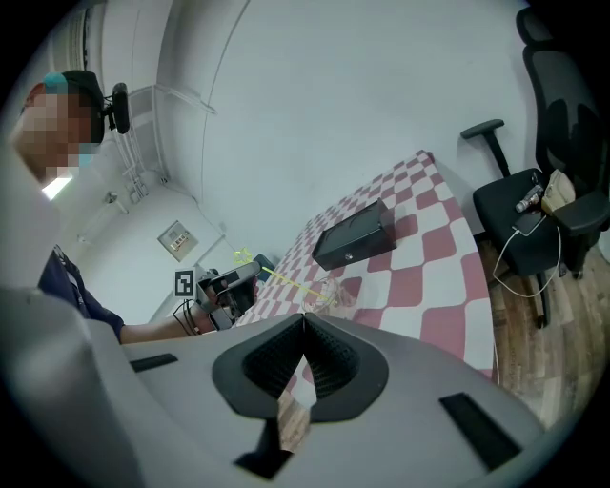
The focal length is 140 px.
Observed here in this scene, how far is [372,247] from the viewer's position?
33.5 cm

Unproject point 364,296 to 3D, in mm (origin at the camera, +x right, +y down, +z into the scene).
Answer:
(129, 117, 287)

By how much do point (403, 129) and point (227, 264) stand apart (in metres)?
2.702

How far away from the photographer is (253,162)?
1081mm

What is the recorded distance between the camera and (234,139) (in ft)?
3.215

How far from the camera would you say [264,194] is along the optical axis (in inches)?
51.37

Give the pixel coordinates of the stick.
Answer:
(287, 280)

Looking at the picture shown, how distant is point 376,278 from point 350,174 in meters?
0.745

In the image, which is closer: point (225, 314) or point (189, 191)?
point (225, 314)

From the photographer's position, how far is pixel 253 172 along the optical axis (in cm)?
115.7

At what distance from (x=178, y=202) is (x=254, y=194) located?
1.829 m

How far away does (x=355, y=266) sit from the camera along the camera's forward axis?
1.260 ft

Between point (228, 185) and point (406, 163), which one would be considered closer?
point (406, 163)

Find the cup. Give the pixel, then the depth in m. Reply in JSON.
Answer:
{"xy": [335, 293], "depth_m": 0.255}

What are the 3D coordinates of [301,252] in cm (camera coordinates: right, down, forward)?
(-1.9, 5.6, 83.4)

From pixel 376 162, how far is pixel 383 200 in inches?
13.88

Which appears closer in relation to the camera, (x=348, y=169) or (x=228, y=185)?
(x=348, y=169)

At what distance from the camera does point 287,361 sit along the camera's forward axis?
8.0 cm

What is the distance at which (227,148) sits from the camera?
1.073 metres
